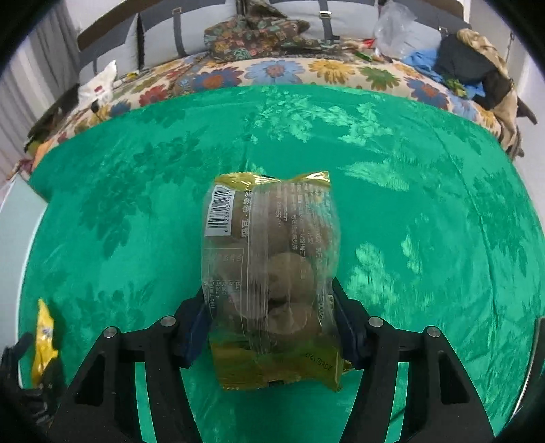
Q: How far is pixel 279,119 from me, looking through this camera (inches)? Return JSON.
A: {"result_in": 8.6}
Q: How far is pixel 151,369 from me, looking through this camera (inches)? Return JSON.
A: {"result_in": 1.8}
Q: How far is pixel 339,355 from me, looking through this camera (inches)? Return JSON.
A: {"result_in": 3.0}
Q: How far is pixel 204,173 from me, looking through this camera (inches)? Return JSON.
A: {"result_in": 7.4}
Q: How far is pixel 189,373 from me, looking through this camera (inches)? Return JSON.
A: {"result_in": 4.2}
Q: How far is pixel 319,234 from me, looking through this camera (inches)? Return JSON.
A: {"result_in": 3.7}
